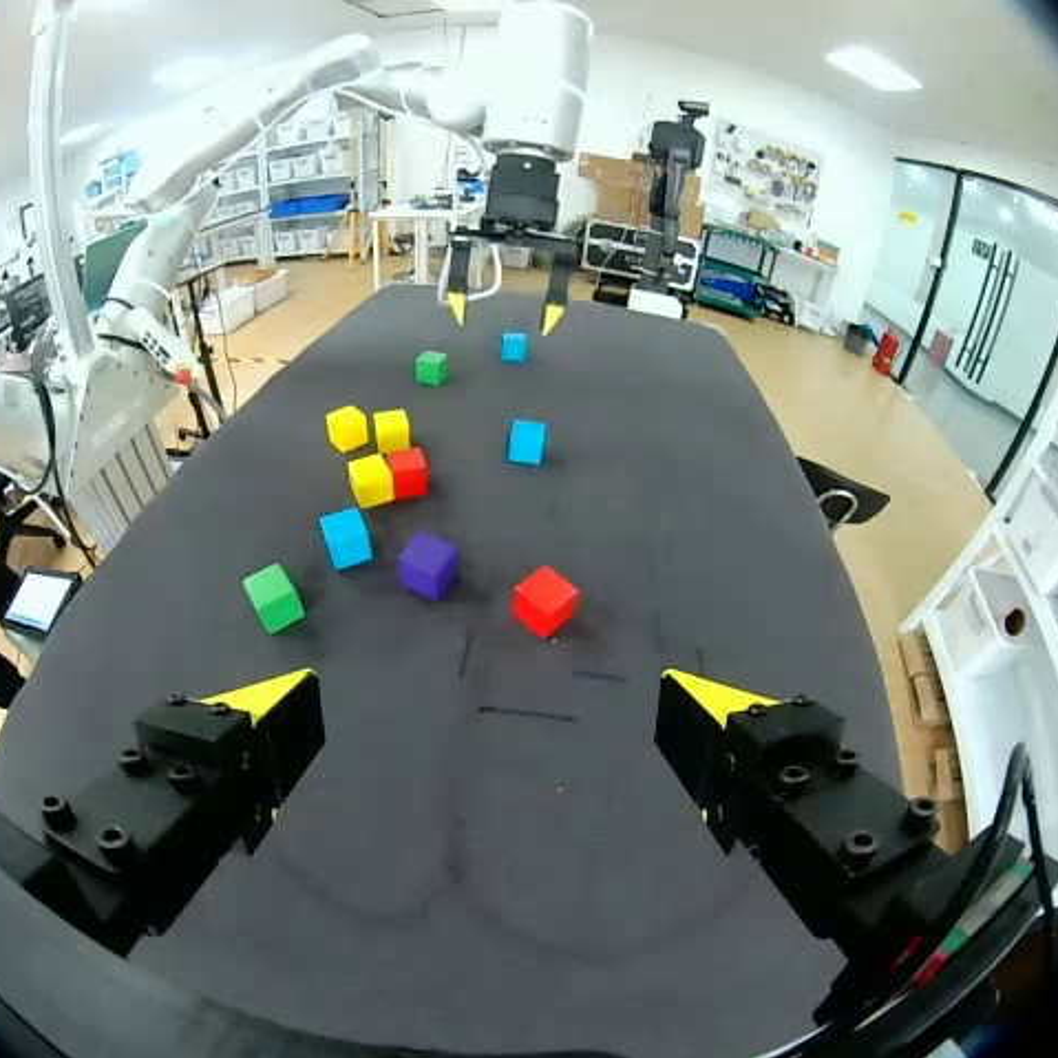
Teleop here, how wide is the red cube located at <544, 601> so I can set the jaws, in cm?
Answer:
4.0 cm, roughly.
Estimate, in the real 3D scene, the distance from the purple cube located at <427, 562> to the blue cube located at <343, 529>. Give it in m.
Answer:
It's about 0.070 m.
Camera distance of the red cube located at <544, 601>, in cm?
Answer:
Around 29.0 cm.
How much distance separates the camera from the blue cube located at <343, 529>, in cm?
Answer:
It's about 32.1 cm away.
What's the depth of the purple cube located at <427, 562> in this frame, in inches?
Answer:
12.0 in or so.
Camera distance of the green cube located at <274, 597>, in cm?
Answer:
The green cube located at <274, 597> sits about 27.0 cm away.
